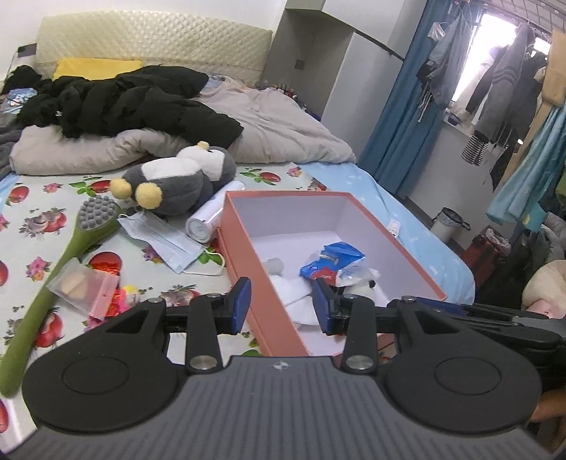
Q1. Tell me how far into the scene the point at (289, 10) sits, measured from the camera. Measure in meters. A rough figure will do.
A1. 1.6

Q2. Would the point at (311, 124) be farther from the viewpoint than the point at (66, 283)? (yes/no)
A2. Yes

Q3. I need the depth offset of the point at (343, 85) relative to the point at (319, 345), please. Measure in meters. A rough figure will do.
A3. 1.5

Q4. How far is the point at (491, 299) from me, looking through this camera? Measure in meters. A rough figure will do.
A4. 1.2

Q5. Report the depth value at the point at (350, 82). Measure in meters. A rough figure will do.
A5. 1.9

